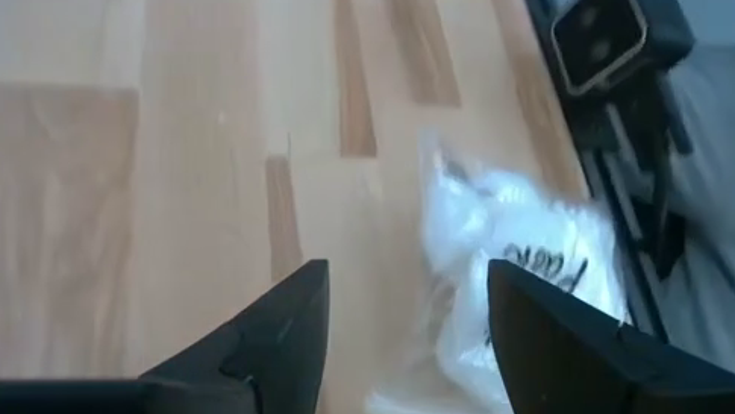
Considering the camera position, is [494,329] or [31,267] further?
[31,267]

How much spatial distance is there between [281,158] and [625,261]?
0.15m

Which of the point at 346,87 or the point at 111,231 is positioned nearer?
the point at 111,231

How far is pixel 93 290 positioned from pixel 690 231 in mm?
653

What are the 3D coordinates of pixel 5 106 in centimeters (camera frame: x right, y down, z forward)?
(-11.9, -3.3, 16.0)

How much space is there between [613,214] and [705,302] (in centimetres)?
43.6

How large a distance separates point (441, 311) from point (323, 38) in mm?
123

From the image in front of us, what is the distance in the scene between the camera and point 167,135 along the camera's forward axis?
6.78 inches

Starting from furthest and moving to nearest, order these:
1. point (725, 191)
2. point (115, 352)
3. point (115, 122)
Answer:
point (725, 191) → point (115, 122) → point (115, 352)

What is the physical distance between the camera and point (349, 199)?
183 millimetres

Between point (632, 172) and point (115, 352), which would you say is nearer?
point (115, 352)

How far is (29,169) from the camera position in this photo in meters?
0.15

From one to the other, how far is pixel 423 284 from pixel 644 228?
0.11 m

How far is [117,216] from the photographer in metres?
0.16

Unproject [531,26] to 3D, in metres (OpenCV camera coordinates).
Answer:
(0.085, -0.094, 0.252)

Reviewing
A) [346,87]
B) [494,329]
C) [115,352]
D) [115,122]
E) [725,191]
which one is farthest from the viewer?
[725,191]

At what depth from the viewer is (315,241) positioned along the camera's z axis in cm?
17.3

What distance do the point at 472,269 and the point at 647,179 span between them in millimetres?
106

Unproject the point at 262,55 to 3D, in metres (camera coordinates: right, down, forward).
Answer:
(-0.042, -0.061, 0.197)

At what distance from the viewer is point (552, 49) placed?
9.39 inches

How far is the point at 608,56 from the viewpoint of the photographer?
204mm

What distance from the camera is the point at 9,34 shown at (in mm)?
170

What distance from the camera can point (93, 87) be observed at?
0.562 ft
